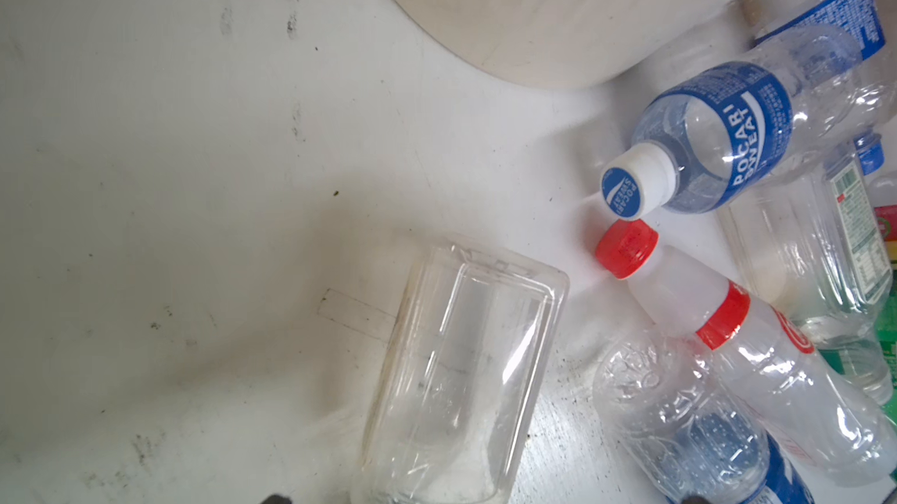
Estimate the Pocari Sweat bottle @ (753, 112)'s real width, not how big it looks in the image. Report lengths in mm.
My estimate is 56 mm.
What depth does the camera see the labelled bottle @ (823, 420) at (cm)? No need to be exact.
21 cm or so.
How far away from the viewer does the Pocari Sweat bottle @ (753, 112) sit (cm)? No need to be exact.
That's 18 cm.
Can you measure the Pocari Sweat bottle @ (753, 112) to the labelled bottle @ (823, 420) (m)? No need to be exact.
Somewhere around 0.16 m.
